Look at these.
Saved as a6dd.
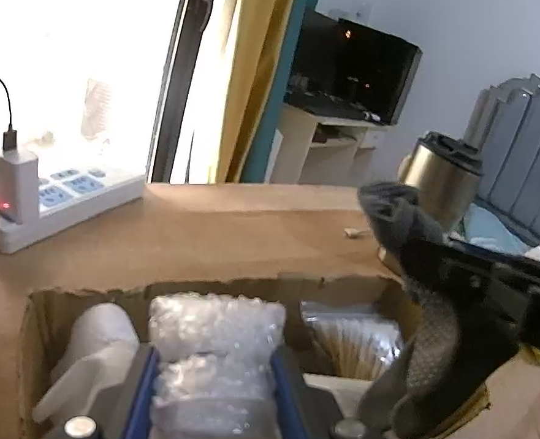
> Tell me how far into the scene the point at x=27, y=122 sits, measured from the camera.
Around 141.9 cm
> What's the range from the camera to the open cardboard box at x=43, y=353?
Around 16.7 cm
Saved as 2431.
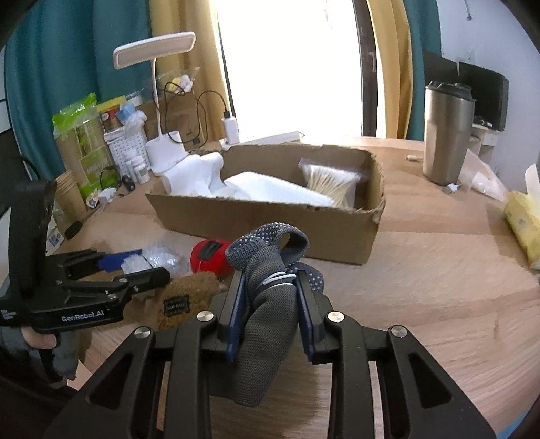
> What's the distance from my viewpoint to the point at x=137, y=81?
Around 51.3 cm
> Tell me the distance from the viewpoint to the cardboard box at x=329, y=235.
Around 17.1 cm
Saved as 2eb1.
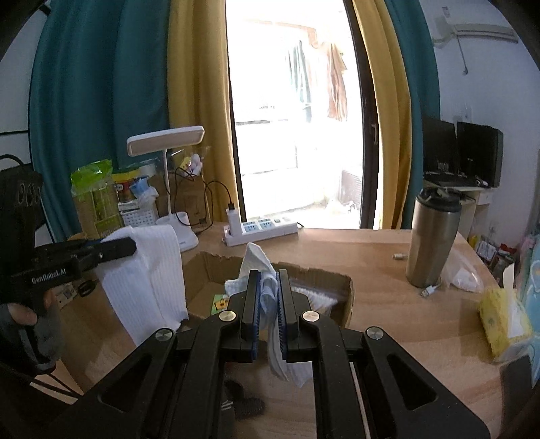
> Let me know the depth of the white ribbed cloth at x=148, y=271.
Around 18.9 cm
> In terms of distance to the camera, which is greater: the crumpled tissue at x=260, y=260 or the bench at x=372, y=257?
The bench
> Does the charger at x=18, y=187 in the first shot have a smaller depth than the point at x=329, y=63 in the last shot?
Yes
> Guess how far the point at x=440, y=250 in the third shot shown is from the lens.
Around 24.7 cm
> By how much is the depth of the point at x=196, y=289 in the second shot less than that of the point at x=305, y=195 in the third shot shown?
178.0 cm
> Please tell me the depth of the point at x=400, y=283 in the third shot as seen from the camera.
Around 31.3 cm
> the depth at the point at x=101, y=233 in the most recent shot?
Around 44.2 cm
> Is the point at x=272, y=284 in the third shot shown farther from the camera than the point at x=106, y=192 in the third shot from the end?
No
